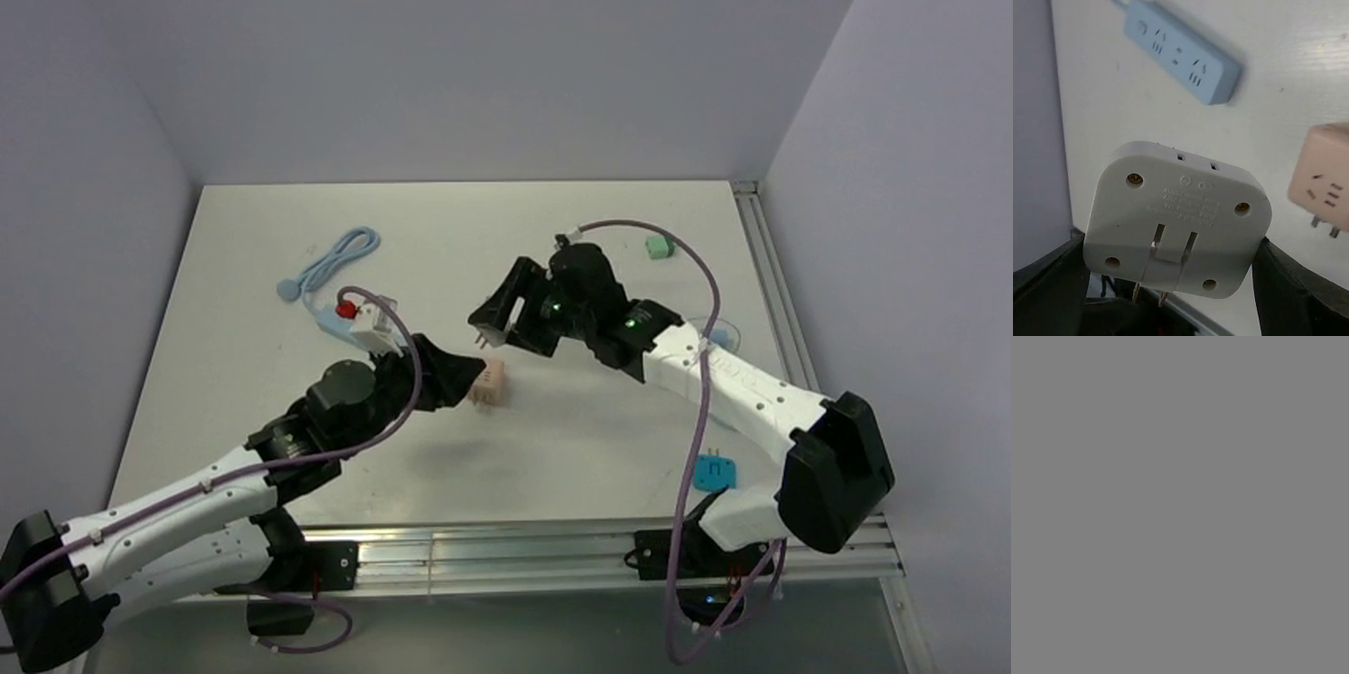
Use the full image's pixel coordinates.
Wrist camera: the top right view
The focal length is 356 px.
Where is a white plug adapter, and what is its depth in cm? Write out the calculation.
Position in the image: (1177, 216)
Edges: (1094, 198), (1258, 246)
Size in the image = sqrt((1258 - 1094)^2 + (246 - 198)^2) = 171 px
Physical size: about 6.3 cm
Depth = focal length * physical size / size in the image = 356 * 6.3 / 171 = 13.1 cm
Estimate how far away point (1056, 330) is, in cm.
10.5
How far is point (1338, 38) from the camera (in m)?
0.263
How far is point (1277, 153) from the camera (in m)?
0.325
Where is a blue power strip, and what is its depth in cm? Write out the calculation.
Position in the image: (1181, 61)
Edges: (1150, 56), (1177, 18)
Size in the image = sqrt((1177 - 1150)^2 + (56 - 18)^2) = 47 px
Physical size: about 4.8 cm
Depth = focal length * physical size / size in the image = 356 * 4.8 / 47 = 36.4 cm
